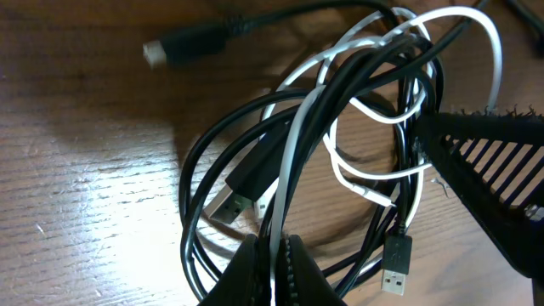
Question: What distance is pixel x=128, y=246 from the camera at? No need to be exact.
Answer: 12 cm.

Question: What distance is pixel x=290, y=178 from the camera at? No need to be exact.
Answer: 9 cm.

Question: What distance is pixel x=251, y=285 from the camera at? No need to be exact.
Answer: 6 cm.

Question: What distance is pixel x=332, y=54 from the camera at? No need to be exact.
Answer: 12 cm.

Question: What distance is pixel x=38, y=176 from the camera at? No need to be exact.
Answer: 10 cm.

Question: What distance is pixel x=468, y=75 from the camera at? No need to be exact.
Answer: 16 cm.

